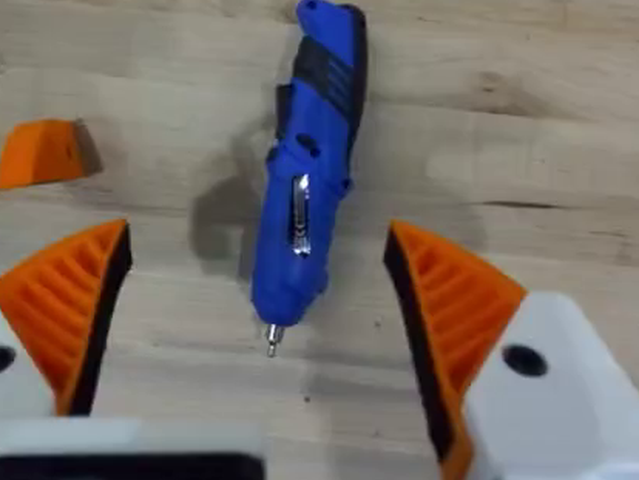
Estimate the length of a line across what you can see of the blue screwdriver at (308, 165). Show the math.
Actual size ≈ 22.1 cm
Endpoints: (280, 341), (335, 5)
Size in pixels = sqrt((335 - 280)^2 + (341 - 5)^2) = 340 px
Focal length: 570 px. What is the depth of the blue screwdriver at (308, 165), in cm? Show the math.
Distance from the camera = focal length * actual size / size in pixels = 570 * 22.1 / 340 = 37.0 cm
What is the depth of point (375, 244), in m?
0.391
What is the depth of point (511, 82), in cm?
38.1
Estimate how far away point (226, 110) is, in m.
0.387
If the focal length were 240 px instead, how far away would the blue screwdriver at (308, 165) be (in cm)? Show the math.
Distance from the camera = focal length * actual size / size in pixels = 240 * 22.1 / 340 = 15.6 cm
